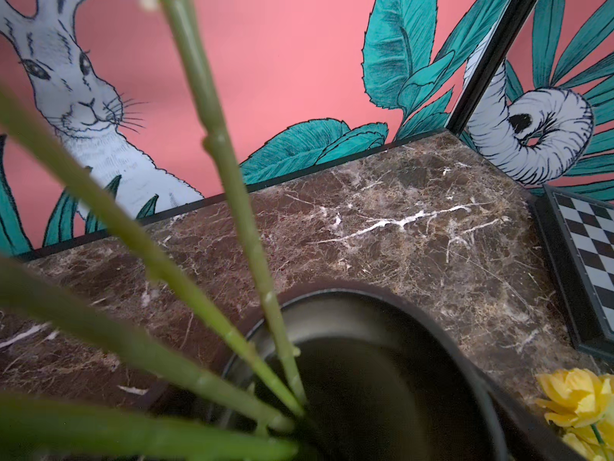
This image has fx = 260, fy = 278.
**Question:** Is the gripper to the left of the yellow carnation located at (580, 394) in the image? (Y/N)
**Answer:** Y

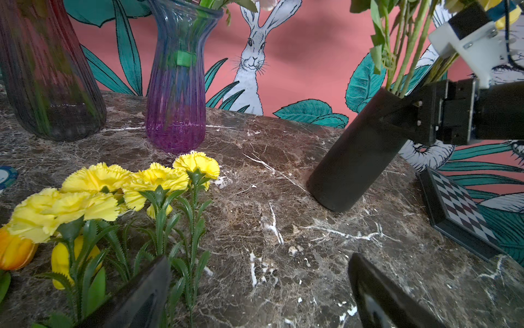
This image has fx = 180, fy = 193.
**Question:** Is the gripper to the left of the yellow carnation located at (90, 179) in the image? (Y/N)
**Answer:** N

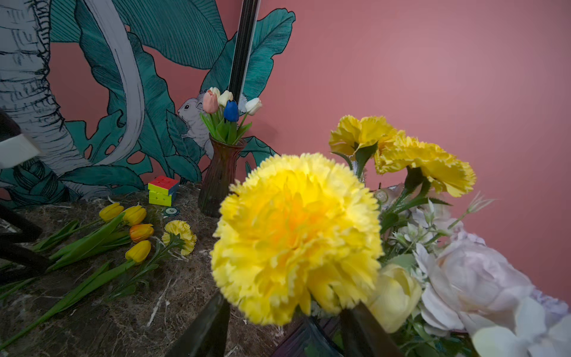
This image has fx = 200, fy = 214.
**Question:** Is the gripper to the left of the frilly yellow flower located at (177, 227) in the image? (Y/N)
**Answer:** N

